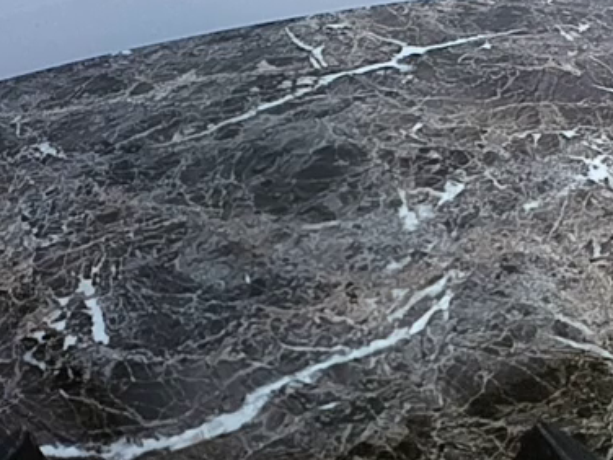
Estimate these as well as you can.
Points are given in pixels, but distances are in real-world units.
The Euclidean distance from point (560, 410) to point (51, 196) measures 265 millimeters.
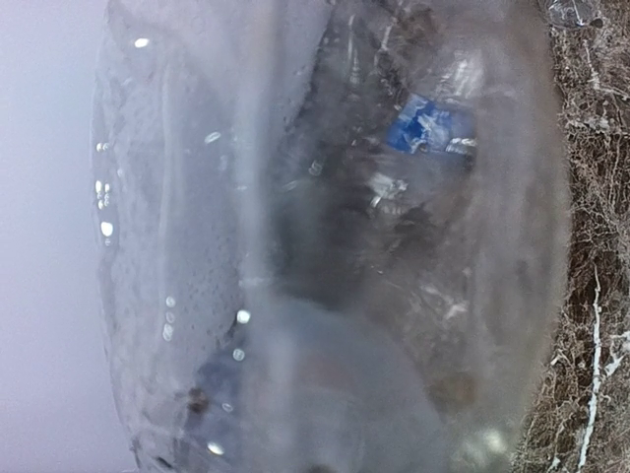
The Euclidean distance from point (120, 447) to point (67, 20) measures 679 millimeters.
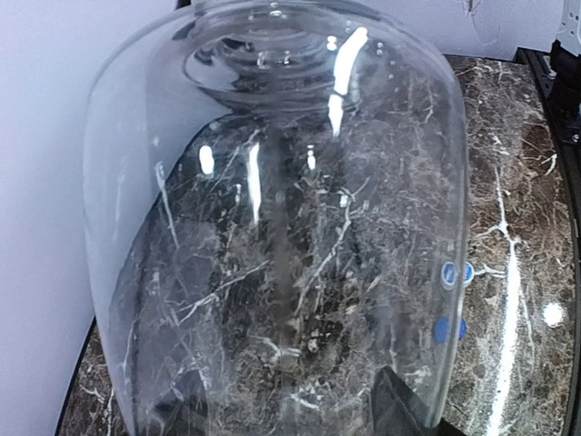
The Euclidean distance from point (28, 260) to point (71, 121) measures 234 millimeters.
